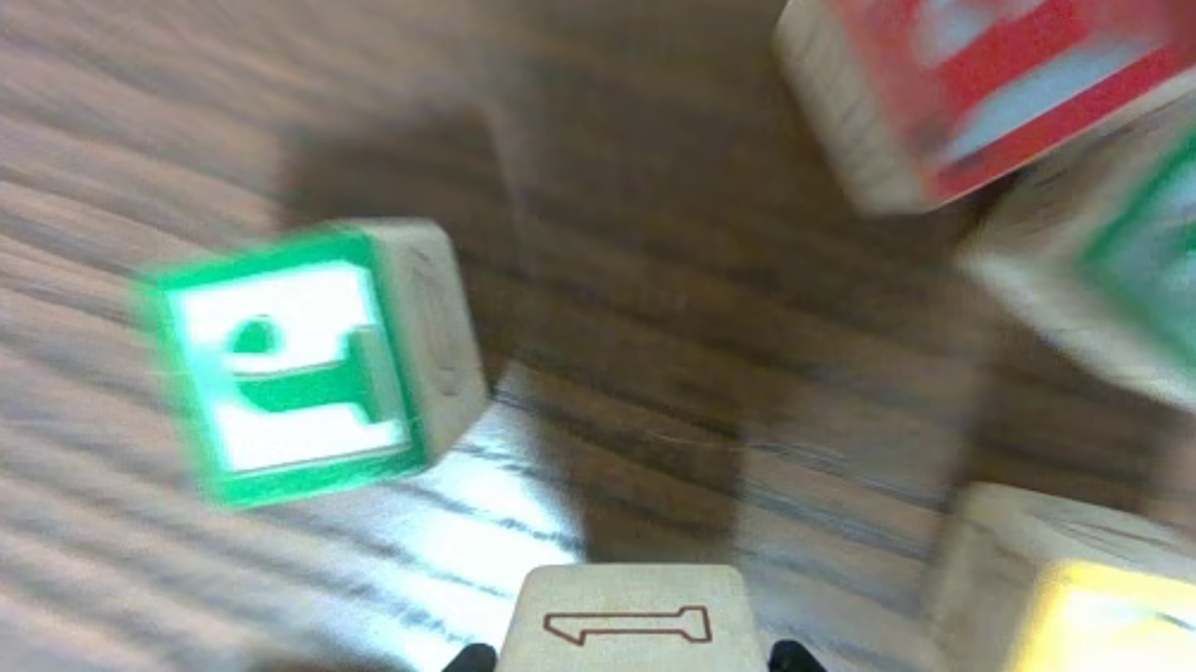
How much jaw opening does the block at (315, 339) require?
The block at (315, 339): about 3.9 centimetres.
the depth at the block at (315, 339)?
The camera is 9.1 centimetres from the block at (315, 339).
